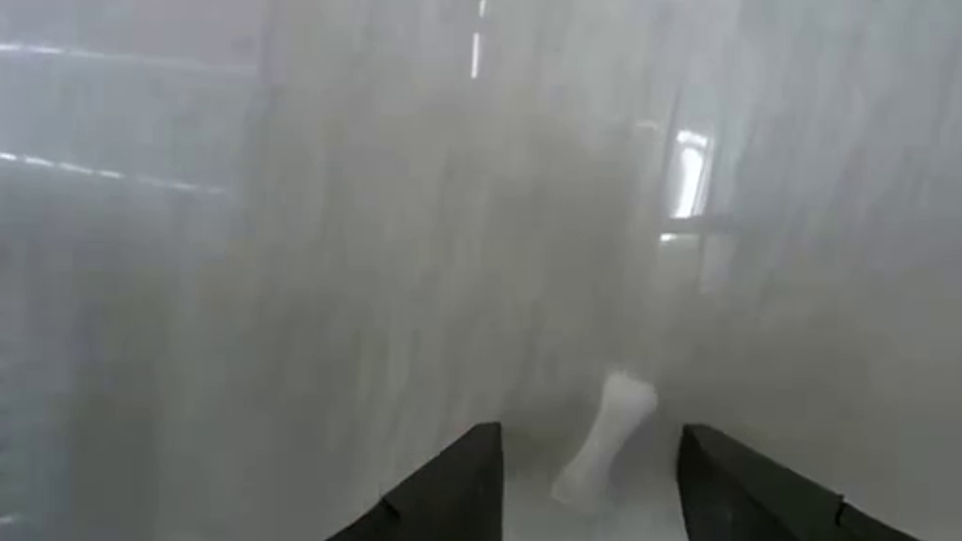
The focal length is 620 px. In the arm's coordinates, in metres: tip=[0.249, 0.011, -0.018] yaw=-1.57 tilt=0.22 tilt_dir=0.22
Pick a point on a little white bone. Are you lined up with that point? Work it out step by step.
Little white bone: at (607, 436)
Going straight down, the gripper lands at: (594, 450)
Error right in the picture: about 0.001 m
Error up in the picture: about 0.005 m
Picture right, in the arm's axes = (cos(yaw), sin(yaw)) = (cos(-1.57), sin(-1.57)) = (0.001, -1.000)
Picture up, in the arm's axes = (-sin(yaw), cos(yaw)) = (1.000, 0.001)
Move = error right * picture right + error up * picture up = 0.001 * (0.001, -1.000) + 0.005 * (1.000, 0.001) = (0.005, -0.001) m
Target = tip + move = (0.249, 0.011) + (0.005, -0.001) = (0.254, 0.010) m
Length of the move = sqrt(0.005^2 + (-0.001)^2) = 0.005 m
Lined up (within 0.02 m)? 0.005 < 0.02, so yes
